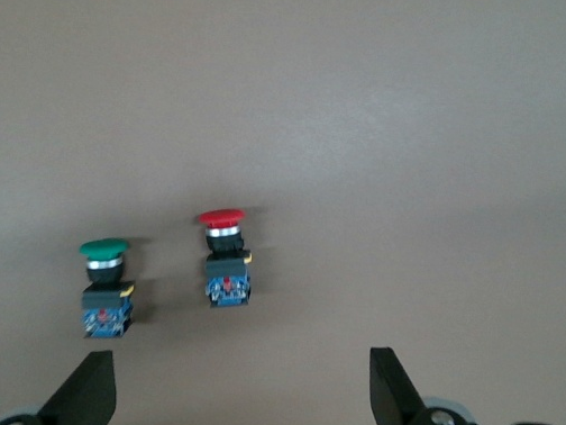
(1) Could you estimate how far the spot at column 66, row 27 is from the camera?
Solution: 36.1 cm.
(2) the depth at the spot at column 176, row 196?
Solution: 38.1 cm.
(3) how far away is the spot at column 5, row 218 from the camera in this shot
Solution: 37.6 cm.
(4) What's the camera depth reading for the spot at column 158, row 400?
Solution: 39.9 cm.
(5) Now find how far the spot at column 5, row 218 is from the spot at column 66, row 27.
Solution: 17.6 cm.
